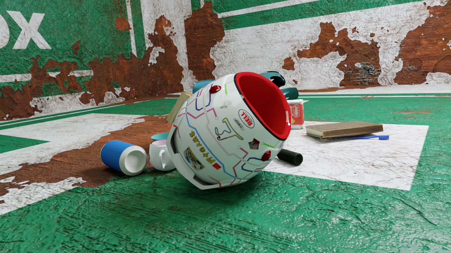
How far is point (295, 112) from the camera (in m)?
1.24
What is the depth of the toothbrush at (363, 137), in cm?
104.7
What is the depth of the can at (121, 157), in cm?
88.6
